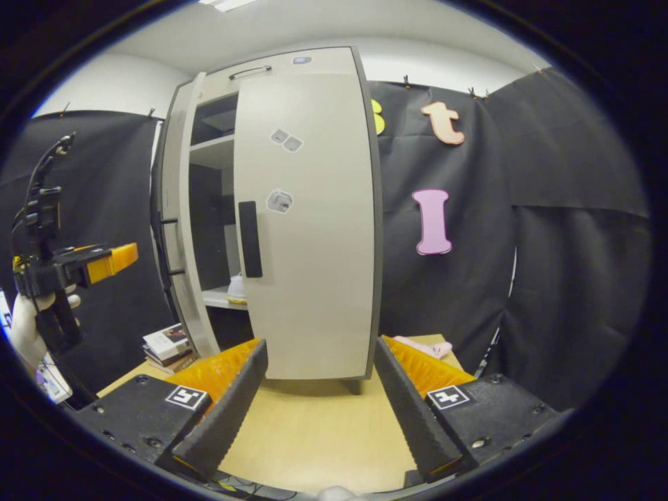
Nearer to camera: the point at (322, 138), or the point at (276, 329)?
The point at (322, 138)
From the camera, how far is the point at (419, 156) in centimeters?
86.8 centimetres
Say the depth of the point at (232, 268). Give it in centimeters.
75.0 centimetres
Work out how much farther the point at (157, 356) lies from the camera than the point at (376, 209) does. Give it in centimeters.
9.2 centimetres
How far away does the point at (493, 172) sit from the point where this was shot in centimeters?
80.0 centimetres
